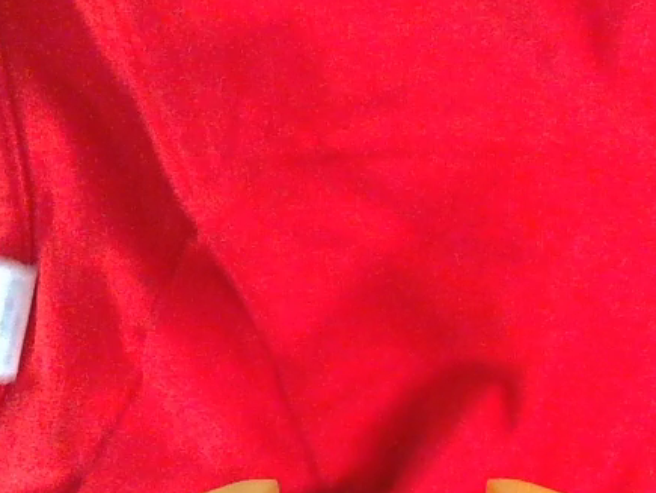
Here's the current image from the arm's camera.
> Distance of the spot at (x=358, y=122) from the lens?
5.3 in
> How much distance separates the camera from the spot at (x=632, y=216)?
5.7 in
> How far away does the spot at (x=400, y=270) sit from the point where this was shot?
5.6 in
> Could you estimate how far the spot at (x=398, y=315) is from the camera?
5.6 in
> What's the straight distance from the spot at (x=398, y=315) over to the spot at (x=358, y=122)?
1.8 in
